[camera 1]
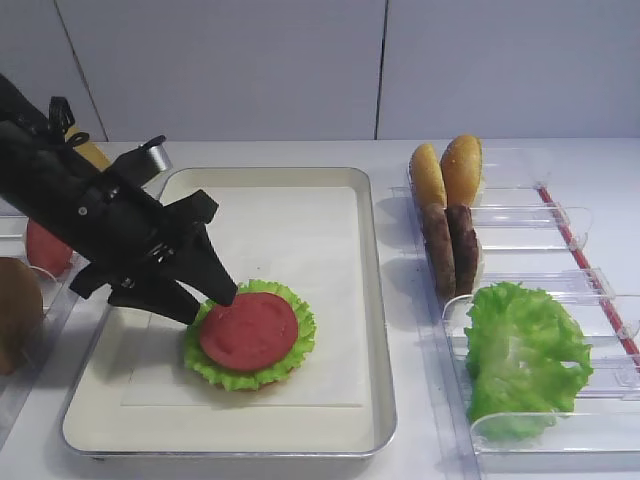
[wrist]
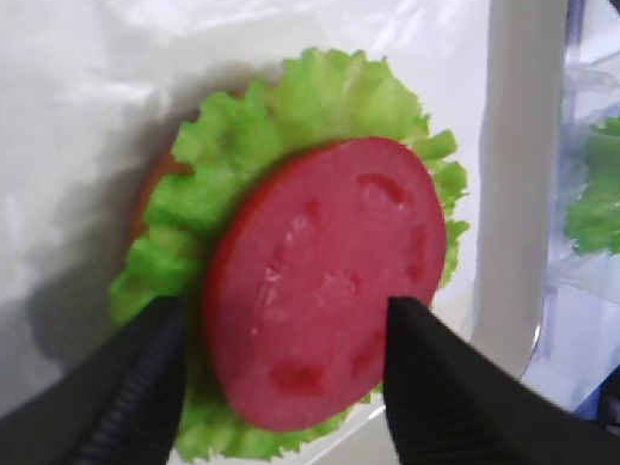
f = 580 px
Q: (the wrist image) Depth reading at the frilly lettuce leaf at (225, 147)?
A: 132 millimeters
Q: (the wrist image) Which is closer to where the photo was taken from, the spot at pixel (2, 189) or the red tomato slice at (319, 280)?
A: the spot at pixel (2, 189)
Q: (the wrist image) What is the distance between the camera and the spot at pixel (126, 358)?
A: 90 millimeters
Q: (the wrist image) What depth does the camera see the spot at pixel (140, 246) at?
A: 123 millimeters
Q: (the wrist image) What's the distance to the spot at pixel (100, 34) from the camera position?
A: 124 millimeters
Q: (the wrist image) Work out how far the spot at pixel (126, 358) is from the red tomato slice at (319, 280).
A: 70 millimeters
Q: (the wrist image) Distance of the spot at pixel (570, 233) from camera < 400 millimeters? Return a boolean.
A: true
